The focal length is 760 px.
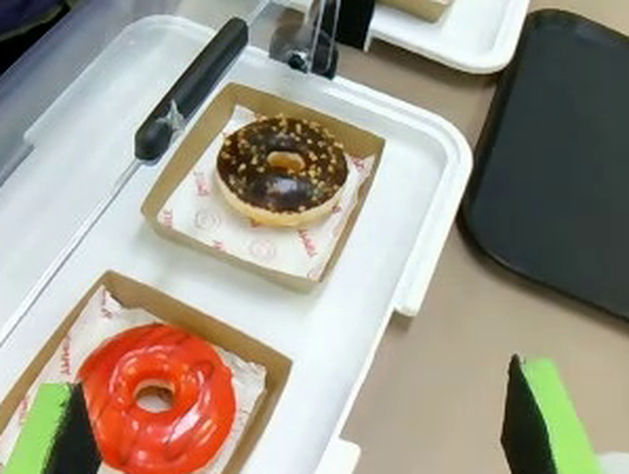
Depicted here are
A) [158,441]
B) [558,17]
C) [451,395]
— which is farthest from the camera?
[558,17]

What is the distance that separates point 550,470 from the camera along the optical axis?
11.3 cm

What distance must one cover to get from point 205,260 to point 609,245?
0.315 m

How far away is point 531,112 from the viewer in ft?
2.135

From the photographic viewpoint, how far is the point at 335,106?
1.950ft

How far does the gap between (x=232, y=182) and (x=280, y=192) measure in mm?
34

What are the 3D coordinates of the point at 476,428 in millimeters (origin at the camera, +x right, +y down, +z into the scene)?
(104, 123, 471)

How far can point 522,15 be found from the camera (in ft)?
2.285

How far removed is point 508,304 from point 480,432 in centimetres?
10.2

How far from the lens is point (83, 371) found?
415mm

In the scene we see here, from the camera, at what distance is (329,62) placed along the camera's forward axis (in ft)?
1.873

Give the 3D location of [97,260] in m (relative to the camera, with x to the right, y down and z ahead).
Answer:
(-0.144, 0.017, 0.495)

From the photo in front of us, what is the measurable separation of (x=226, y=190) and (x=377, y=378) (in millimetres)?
161

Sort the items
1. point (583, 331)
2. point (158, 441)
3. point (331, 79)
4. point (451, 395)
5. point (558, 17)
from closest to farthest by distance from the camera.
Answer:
point (158, 441) → point (451, 395) → point (583, 331) → point (331, 79) → point (558, 17)

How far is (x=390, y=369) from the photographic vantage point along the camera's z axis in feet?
1.604

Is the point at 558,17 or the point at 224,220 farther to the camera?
the point at 558,17

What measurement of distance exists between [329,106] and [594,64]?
0.298m

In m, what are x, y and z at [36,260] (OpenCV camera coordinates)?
(-0.184, 0.018, 0.486)

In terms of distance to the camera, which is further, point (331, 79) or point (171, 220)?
point (331, 79)

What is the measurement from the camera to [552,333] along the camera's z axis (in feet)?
1.706

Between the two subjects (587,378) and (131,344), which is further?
(587,378)

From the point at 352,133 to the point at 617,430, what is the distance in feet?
0.946

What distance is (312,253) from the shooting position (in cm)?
52.0
